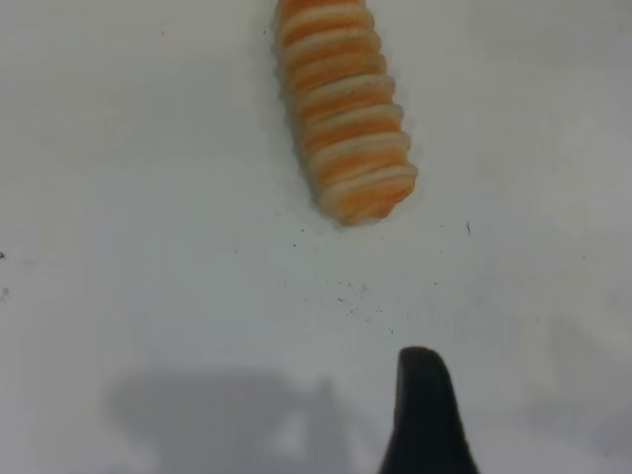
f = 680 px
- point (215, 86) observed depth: 42.2 cm.
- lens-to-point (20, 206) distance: 39.1 cm.
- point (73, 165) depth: 40.0 cm.
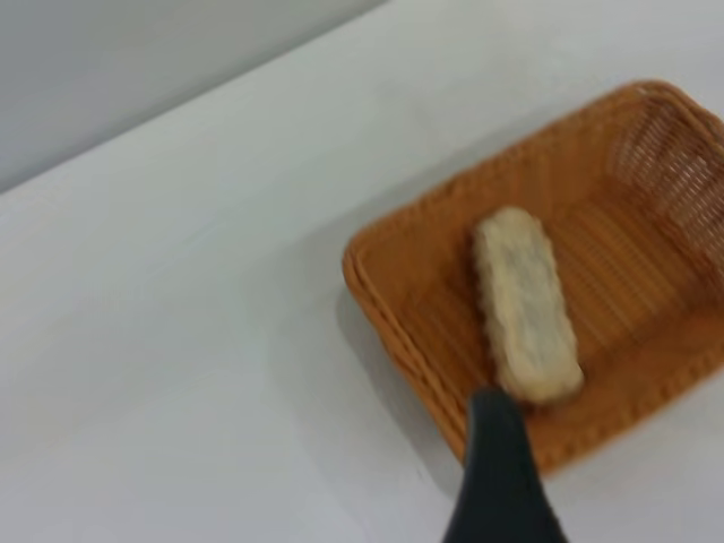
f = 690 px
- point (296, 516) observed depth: 48.4 cm.
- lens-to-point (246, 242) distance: 57.1 cm.
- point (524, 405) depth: 49.2 cm.
